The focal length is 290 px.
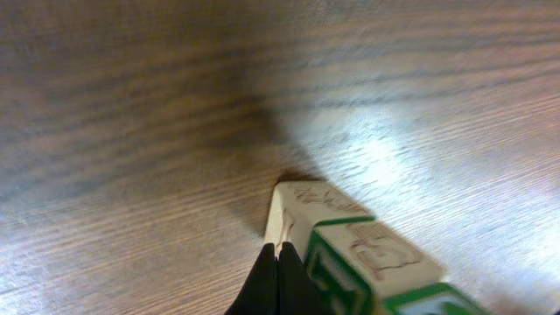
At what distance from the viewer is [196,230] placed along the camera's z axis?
0.115 meters

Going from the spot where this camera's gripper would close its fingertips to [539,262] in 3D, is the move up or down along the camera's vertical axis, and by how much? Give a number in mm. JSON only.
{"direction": "down", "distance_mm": 64}

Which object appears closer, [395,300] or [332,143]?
[395,300]

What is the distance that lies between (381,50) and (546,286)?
0.340 meters

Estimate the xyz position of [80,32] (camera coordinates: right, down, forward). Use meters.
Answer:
(-0.057, -0.036, 0.080)

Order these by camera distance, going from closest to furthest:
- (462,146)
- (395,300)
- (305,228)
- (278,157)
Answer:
(395,300) < (305,228) < (278,157) < (462,146)

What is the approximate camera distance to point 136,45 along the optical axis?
0.283 feet

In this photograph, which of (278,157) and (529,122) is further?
(529,122)

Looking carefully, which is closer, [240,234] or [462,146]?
[240,234]

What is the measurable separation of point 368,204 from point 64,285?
0.442ft

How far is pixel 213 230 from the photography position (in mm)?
118

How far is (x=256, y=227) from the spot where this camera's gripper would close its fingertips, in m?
0.032

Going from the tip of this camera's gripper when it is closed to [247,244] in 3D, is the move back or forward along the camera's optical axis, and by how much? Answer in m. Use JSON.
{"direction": "forward", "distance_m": 0.032}

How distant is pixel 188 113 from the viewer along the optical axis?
9.9cm

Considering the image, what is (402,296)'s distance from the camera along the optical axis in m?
0.068

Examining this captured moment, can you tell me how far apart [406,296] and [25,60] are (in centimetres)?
11.8

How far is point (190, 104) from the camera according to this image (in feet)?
0.322

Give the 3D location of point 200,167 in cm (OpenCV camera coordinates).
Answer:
(-3.0, 0.4, 10.7)

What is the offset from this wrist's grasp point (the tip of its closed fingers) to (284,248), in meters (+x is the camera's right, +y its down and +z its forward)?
(0.002, -0.006, -0.007)

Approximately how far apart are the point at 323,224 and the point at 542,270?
312 mm

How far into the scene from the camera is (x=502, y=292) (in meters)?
0.256

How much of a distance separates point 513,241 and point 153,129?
0.913ft

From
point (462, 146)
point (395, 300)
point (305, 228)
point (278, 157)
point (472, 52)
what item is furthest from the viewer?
point (462, 146)

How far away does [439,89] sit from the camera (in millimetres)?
141

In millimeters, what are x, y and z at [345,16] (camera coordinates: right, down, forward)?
(25, -55, 109)

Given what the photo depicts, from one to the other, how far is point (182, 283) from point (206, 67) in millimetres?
89

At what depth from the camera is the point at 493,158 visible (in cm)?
17.9
